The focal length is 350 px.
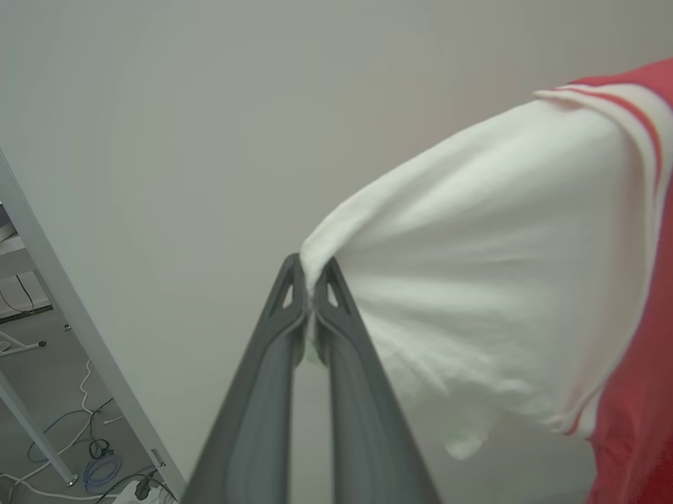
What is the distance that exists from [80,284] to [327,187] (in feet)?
0.861

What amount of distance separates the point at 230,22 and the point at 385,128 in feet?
0.497

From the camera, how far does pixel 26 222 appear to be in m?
0.279

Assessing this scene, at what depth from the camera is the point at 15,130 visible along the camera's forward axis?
249 mm

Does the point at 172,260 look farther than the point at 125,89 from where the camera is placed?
Yes

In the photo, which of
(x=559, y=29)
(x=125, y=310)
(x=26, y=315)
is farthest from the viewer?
(x=26, y=315)

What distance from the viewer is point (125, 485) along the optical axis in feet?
2.901

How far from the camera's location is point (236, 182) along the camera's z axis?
0.977 ft

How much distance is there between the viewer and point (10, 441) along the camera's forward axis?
1.111m

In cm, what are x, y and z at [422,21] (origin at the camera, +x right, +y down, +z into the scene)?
(6.9, -18.5, 27.4)

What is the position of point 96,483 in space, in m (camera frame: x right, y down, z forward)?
(-0.686, 0.671, 0.904)

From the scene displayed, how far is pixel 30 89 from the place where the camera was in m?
0.240

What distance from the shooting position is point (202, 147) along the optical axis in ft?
0.924

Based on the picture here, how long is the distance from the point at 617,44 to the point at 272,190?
32.5cm

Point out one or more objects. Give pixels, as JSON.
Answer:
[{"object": "garment", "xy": [500, 281]}]

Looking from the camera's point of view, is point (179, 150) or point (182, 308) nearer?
point (179, 150)

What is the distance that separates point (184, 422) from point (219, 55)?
0.404m

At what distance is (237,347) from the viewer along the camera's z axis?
14.51 inches
